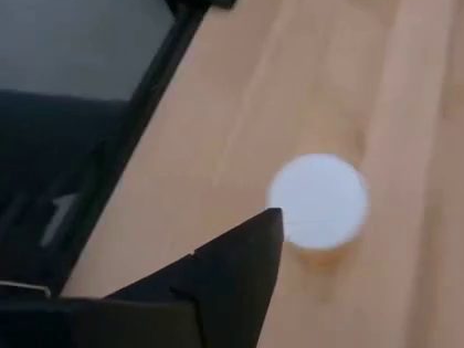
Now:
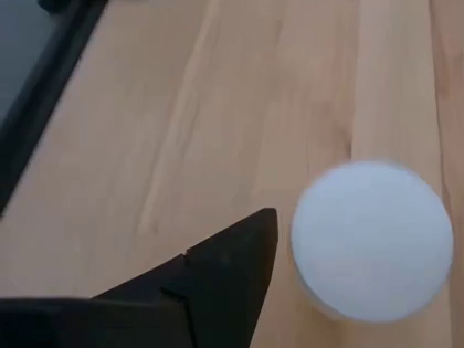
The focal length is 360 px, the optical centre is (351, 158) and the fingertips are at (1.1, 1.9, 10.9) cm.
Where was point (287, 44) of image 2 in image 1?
[331, 59]
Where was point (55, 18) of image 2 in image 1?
[172, 17]
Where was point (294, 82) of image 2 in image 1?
[332, 89]
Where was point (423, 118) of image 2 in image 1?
[424, 131]
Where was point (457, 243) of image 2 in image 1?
[427, 236]
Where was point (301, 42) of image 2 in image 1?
[341, 59]
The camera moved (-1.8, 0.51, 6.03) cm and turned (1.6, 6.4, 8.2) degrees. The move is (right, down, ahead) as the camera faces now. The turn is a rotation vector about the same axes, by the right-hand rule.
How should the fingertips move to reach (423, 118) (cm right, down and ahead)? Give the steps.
Same point in image 1: (424, 131)
Lens distortion: small
Corrected for the turn = (424, 131) rotated by (-1.6, -6.4, -8.2) degrees = (379, 134)
Parallax in x = 379 − 423 = -44 px
Pixels from centre = 379 − 351 = 28 px
Depth = (focal length × move right − pixels from centre × move ahead) / parallax = (360 × (-1.8) − 28 × 6.03) / (-44) = (-648 − 168.84) / (-44) = -816.84 / (-44) = 18.6 cm
Right of the camera = (x − centre x) × depth / focal length = (423 − 351) × 18.6 / 360 = 3.7 cm
Down from the camera = (y − centre y) × depth / focal length = (118 − 158) × 18.6 / 360 = -2.1 cm
Offset = (right, down, depth) − fingertips = (3.7, -2.1, 18.6) − (1.1, 1.9, 10.9) = (2.6, -4.0, 7.7) cm
If I closed now, would that point be between the fingertips? no
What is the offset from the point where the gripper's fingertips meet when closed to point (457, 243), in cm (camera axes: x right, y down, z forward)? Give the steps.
Same point in image 1: (427, 236)
Lens distortion: small
Corrected for the turn = (427, 236) rotated by (-1.6, -6.4, -8.2) degrees = (397, 236)
Parallax in x = 397 − 457 = -60 px
Pixels from centre = 397 − 351 = 46 px
Depth = (focal length × move right − pixels from centre × move ahead) / parallax = (360 × (-1.8) − 46 × 6.03) / (-60) = (-648 − 277.38) / (-60) = -925.38 / (-60) = 15.4 cm
Right of the camera = (x − centre x) × depth / focal length = (457 − 351) × 15.4 / 360 = 4.5 cm
Down from the camera = (y − centre y) × depth / focal length = (243 − 158) × 15.4 / 360 = 3.6 cm
Offset = (right, down, depth) − fingertips = (4.5, 3.6, 15.4) − (1.1, 1.9, 10.9) = (3.4, 1.7, 4.5) cm
If I closed now, would that point be between the fingertips? no
